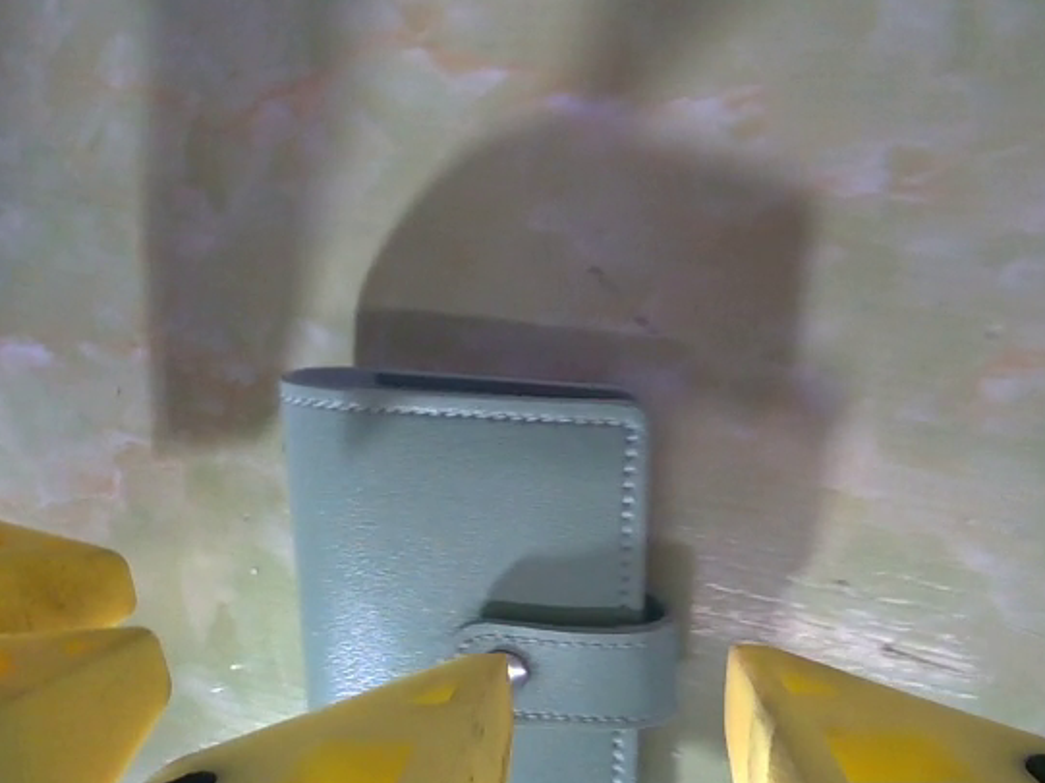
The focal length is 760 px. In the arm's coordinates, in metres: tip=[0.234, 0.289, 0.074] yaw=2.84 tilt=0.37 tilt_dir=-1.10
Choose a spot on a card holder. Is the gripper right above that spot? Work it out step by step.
Card holder: at (464, 507)
Spot straight below the gripper: (697, 520)
Error right in the image ≈ -0.041 m
Error up in the image ≈ 0.007 m
Image right, in the arm's axes = (cos(yaw), sin(yaw)) = (cos(2.84), sin(2.84)) = (-0.955, 0.297)
Image up, in the arm's axes = (-sin(yaw), cos(yaw)) = (-0.297, -0.955)
Move = error right * image right + error up * image up = -0.041 * (-0.955, 0.297) + 0.007 * (-0.297, -0.955) = (0.037, -0.019) m
Goal = tip + move = (0.234, 0.289) + (0.037, -0.019) = (0.271, 0.270) m
Distance to move = sqrt(0.037^2 + (-0.019)^2) = 0.042 m
Lined up (within 0.02 m)? 0.042 >= 0.02, so no
